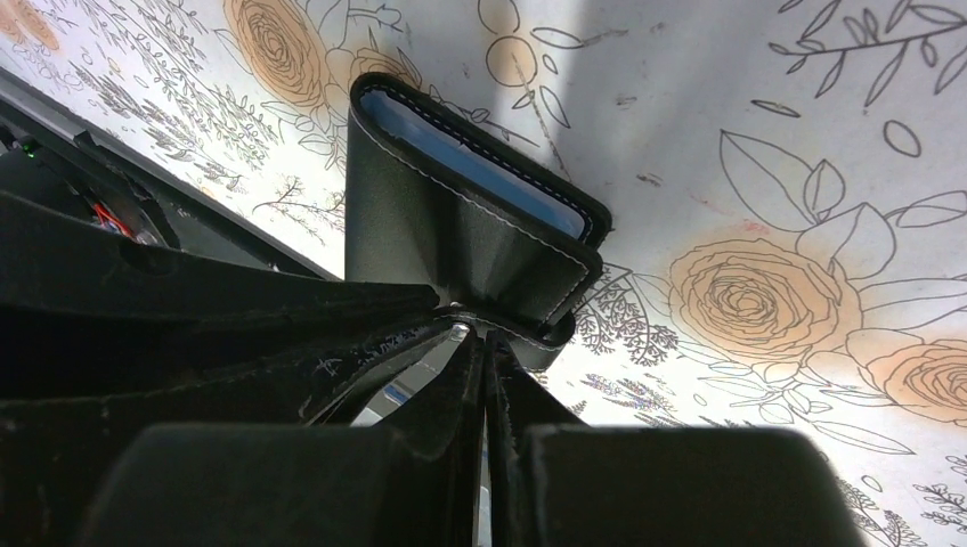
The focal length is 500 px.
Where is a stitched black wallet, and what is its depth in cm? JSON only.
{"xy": [471, 225], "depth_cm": 12.2}
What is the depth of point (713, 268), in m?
0.114
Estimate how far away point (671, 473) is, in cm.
3.2
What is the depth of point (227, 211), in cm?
25.7
